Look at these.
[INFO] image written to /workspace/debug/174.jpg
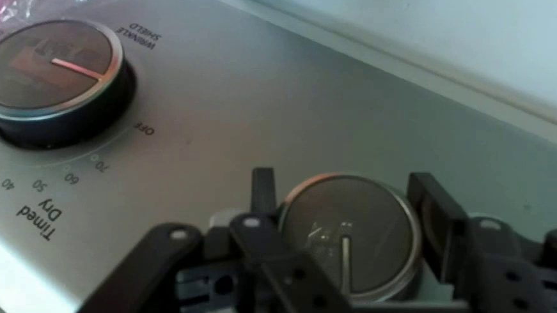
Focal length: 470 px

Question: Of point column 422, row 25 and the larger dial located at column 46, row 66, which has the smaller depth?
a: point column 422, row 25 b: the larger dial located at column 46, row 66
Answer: b

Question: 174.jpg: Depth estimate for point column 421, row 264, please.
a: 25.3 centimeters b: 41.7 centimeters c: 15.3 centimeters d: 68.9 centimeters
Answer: c

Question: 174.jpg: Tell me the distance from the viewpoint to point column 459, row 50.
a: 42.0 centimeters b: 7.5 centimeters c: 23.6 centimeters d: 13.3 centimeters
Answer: c

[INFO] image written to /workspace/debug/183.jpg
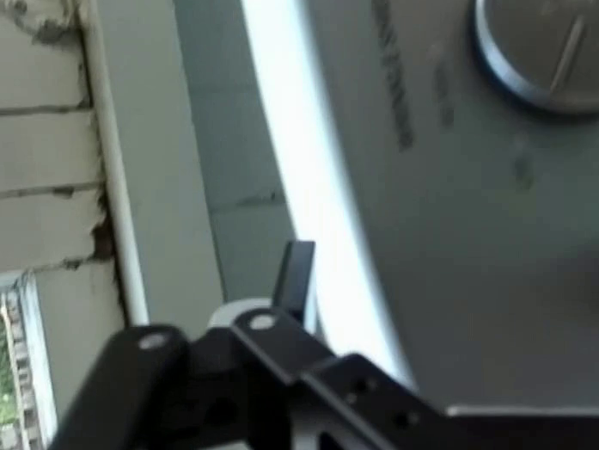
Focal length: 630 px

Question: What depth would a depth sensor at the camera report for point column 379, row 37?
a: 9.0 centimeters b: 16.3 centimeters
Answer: b

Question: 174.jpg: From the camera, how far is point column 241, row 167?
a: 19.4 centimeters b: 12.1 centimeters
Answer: a

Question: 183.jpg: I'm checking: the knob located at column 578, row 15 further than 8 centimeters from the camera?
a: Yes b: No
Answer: a

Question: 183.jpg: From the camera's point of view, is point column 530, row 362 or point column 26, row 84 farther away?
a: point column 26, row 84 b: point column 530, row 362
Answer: a

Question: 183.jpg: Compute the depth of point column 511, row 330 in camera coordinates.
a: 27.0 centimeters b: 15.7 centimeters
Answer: b

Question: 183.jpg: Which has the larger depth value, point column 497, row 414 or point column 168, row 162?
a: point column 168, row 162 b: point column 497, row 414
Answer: a

